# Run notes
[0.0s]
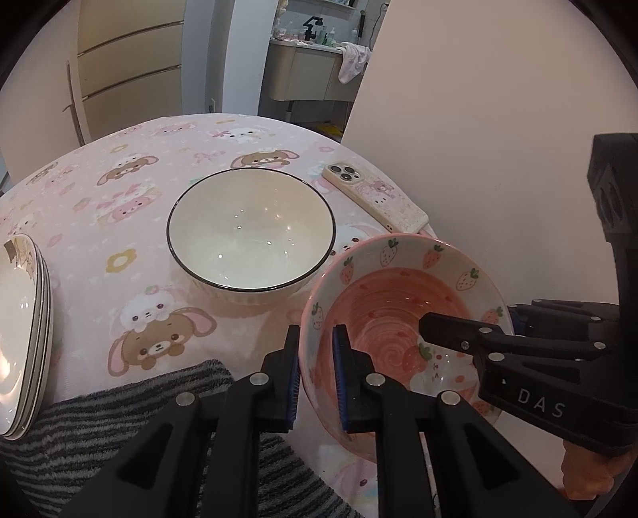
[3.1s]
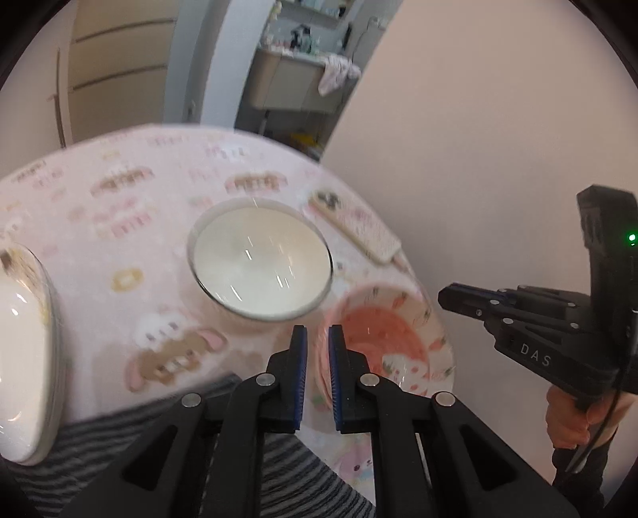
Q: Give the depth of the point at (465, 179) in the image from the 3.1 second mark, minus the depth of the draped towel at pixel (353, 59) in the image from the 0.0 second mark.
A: -801 mm
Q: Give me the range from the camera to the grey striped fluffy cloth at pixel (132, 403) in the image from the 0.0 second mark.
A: Around 105 mm
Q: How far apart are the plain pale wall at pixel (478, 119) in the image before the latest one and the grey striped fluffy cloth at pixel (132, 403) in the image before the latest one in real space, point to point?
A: Around 535 mm
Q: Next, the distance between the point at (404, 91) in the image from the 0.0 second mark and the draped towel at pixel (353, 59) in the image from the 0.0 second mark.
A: Around 1312 mm
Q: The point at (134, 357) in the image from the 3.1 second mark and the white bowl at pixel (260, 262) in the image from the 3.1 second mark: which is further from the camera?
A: The white bowl at pixel (260, 262) in the image from the 3.1 second mark
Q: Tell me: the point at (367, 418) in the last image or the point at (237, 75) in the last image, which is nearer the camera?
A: The point at (367, 418) in the last image
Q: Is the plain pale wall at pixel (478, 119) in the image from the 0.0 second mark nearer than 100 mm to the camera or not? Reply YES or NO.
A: NO
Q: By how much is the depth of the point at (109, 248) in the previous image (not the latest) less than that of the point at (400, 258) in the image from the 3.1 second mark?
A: 171 mm
